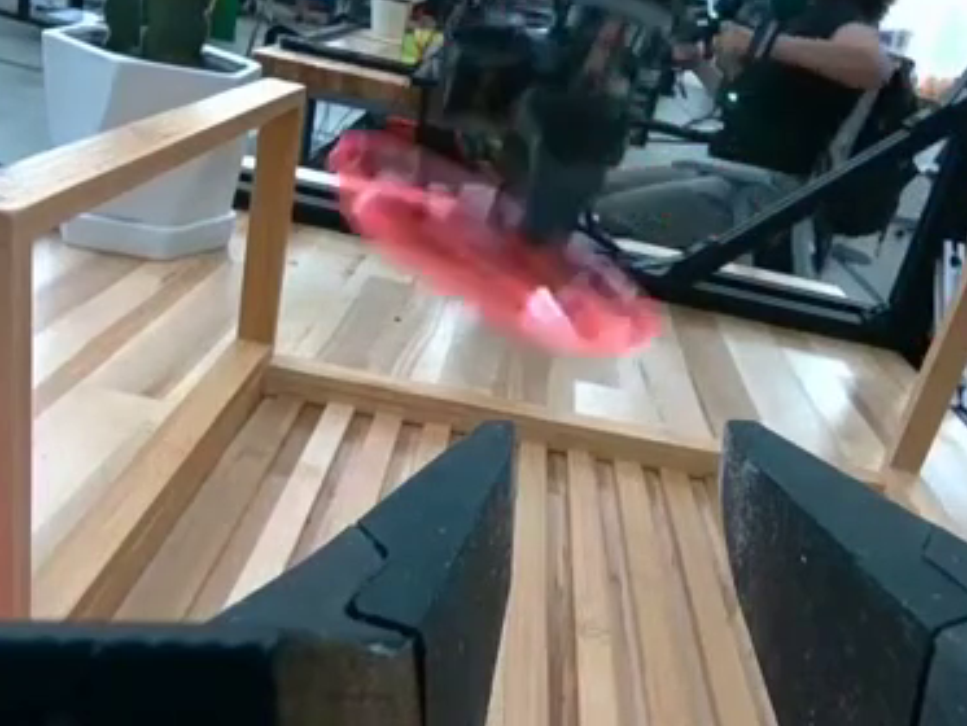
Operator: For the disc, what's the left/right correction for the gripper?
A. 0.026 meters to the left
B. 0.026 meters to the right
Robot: A.
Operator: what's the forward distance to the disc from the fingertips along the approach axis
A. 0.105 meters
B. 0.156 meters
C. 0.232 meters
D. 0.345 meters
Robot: D.
